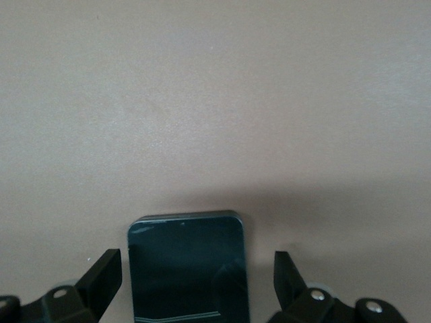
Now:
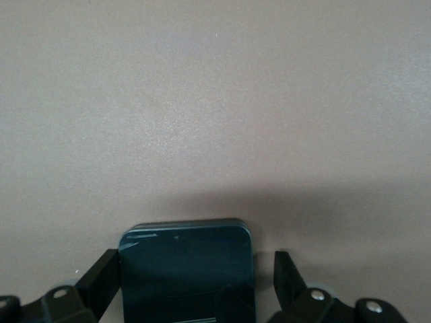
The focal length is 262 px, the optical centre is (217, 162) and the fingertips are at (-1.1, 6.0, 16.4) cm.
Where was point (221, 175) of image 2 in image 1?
[217, 173]
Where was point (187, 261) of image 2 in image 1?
[188, 247]
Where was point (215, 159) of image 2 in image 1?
[212, 158]
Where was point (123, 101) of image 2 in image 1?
[129, 107]
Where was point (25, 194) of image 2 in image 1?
[41, 191]
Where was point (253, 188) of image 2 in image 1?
[245, 184]
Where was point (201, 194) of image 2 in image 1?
[199, 189]
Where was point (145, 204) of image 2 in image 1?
[149, 199]
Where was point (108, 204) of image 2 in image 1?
[116, 199]
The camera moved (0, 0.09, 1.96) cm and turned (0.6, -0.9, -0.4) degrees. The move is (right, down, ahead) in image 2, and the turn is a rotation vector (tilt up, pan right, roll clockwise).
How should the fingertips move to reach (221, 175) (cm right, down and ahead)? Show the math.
Match in image 1: (217, 173)
Lens distortion: small
Corrected for the turn = (217, 173) rotated by (-0.6, 0.9, 0.4) degrees = (221, 176)
Parallax in y = 176 − 175 = 1 px, too small to triangulate
Estimated depth ≈ 15.3 cm
Right of the camera = (x − centre x) × depth ÷ focal length = (221 − 217) × 15.3 ÷ 262 = 0.2 cm
Down from the camera = (y − centre y) × depth ÷ focal length = (175 − 162) × 15.3 ÷ 262 = 0.8 cm
Offset = (right, down, depth) − fingertips = (0.2, 0.8, 15.3) − (-1.1, 6.0, 16.4) = (1.3, -5.2, -1.1) cm
Would closing now pinch that exact spot? no
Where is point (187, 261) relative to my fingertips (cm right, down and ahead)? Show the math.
Match in image 1: (188, 247)
Lens distortion: small
Corrected for the turn = (188, 247) rotated by (-0.6, 0.9, 0.4) degrees = (191, 250)
Parallax in y = 250 − 261 = -11 px
Pixels from centre = 250 − 162 = 88 px
Depth = (focal length × move down − pixels from centre × move ahead) ÷ parallax = (262 × 0.09 − 88 × 1.96) ÷ (-11) = (23.58 − 172.48) ÷ (-11) = -148.9 ÷ (-11) = 13.5 cm
Right of the camera = (x − centre x) × depth ÷ focal length = (187 − 217) × 13.5 ÷ 262 = -1.5 cm
Down from the camera = (y − centre y) × depth ÷ focal length = (261 − 162) × 13.5 ÷ 262 = 5.1 cm
Offset = (right, down, depth) − fingertips = (-1.5, 5.1, 13.5) − (-1.1, 6.0, 16.4) = (-0.4, -0.9, -2.9) cm
Would closing now pinch that exact spot? maybe
